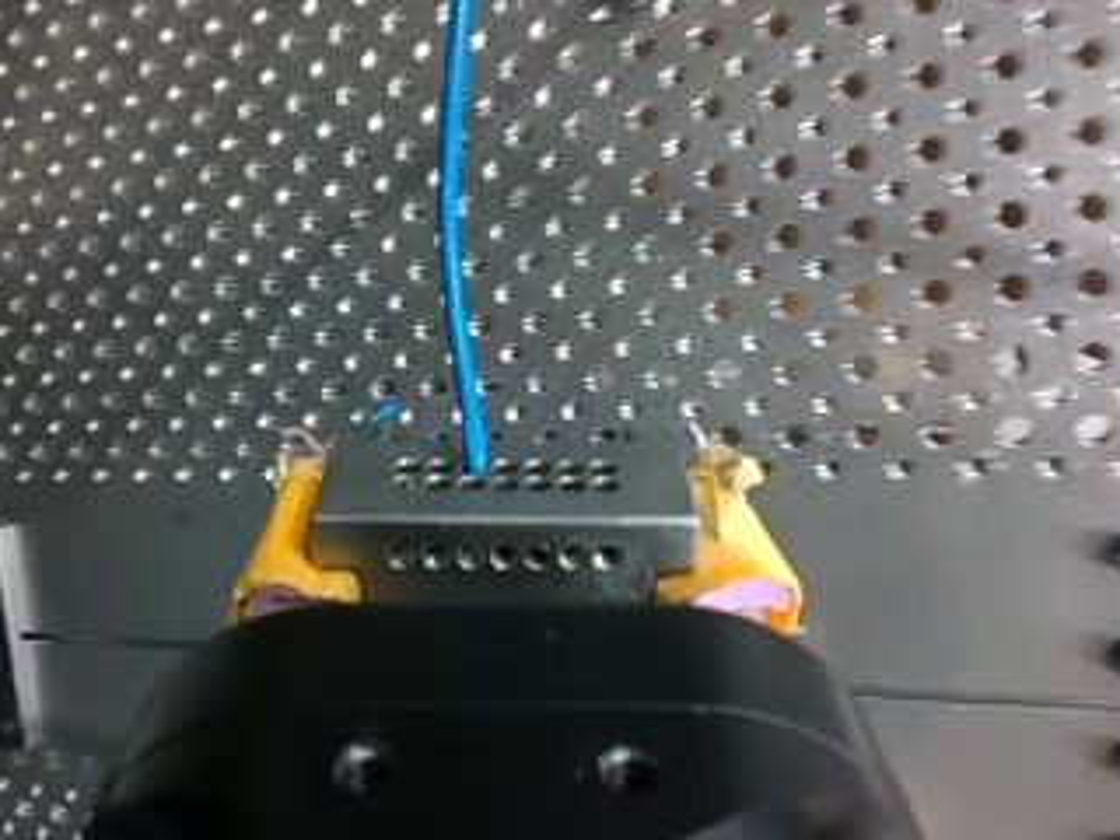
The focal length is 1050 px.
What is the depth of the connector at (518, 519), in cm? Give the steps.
True span: about 4.2 cm
Edge pixels: (316, 529), (694, 512)
Apparent span = sqrt((694 - 316)^2 + (529 - 512)^2) = 378 px
Depth = focal length * true span / apparent span = 1050 * 4.2 / 378 = 11.7 cm
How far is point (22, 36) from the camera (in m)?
0.414
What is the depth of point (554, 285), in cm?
36.4
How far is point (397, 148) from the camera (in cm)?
37.7
